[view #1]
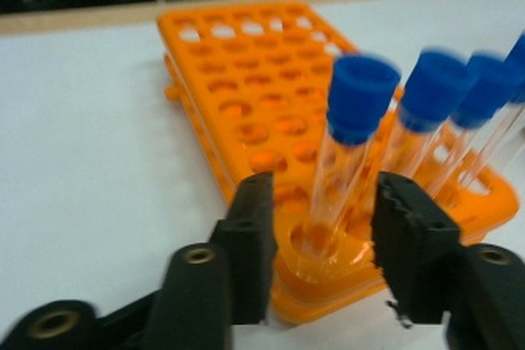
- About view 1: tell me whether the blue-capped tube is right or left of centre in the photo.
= right
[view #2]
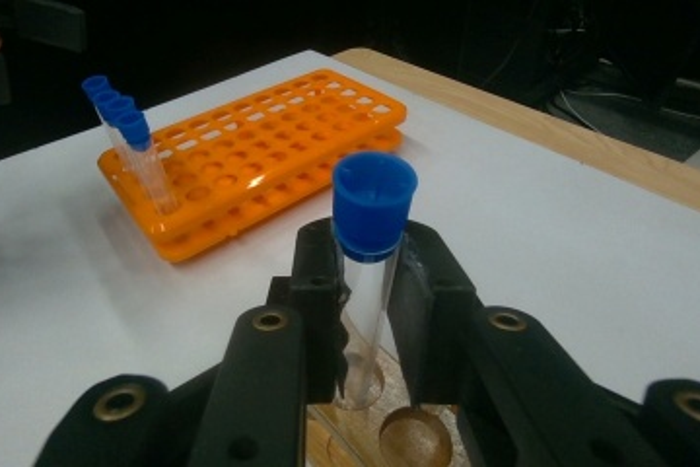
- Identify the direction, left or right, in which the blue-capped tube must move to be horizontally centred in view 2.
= right
